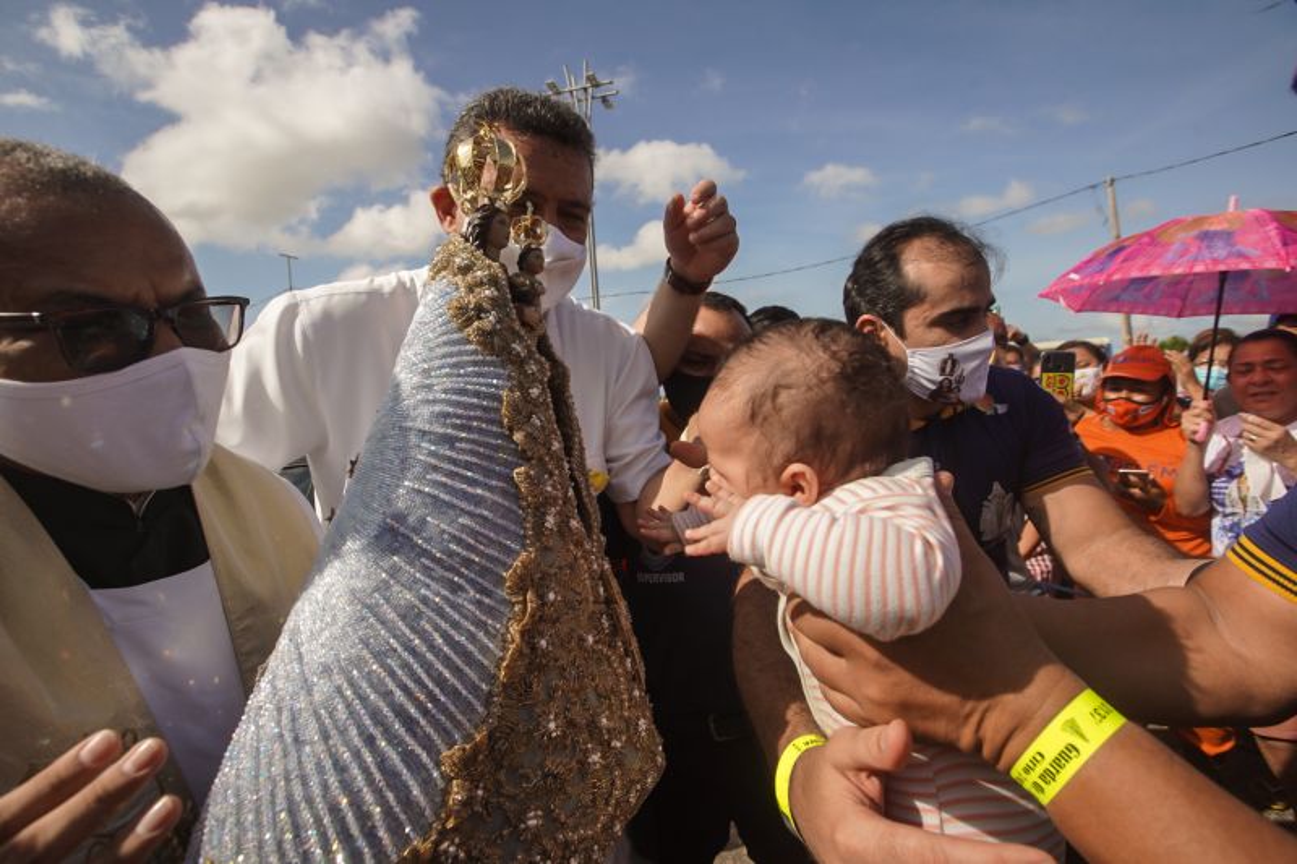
[INFO] the white face mask near (x=950, y=370) distance to camera: 107.5 centimetres
